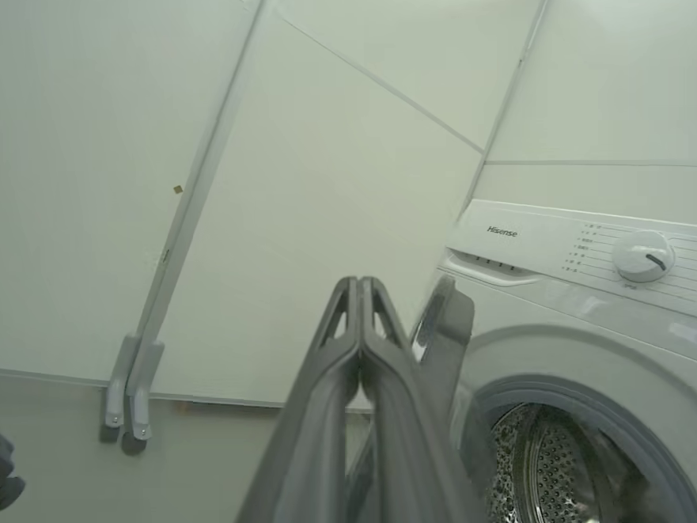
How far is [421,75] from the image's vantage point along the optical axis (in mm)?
1120

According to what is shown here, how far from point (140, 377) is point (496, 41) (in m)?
1.452

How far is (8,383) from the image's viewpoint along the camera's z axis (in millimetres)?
996

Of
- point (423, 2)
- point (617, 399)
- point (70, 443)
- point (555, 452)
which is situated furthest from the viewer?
point (423, 2)

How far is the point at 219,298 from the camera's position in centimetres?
110.8

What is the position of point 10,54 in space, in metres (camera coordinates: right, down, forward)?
(-0.735, -0.451, 0.792)

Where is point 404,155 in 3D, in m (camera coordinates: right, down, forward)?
(0.170, -0.323, 1.178)

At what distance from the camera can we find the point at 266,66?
97.3 centimetres

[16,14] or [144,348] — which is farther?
[144,348]

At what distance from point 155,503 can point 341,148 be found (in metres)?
0.971

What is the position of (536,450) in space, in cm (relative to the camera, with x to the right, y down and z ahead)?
(35.3, 35.5, 73.5)

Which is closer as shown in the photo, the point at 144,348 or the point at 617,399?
the point at 617,399

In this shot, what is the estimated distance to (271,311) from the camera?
1175 millimetres

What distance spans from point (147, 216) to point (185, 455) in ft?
2.062

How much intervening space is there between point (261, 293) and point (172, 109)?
0.543 metres

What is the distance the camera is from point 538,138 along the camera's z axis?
3.691 ft

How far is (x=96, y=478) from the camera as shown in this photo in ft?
2.726

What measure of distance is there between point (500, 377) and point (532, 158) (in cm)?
85.4

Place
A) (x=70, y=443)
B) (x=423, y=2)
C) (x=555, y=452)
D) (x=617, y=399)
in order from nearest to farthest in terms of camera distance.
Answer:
(x=617, y=399)
(x=555, y=452)
(x=70, y=443)
(x=423, y=2)

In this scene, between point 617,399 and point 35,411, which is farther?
point 35,411

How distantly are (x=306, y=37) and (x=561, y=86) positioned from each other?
737 millimetres

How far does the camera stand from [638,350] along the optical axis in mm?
364

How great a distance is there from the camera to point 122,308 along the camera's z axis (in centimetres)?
103.1
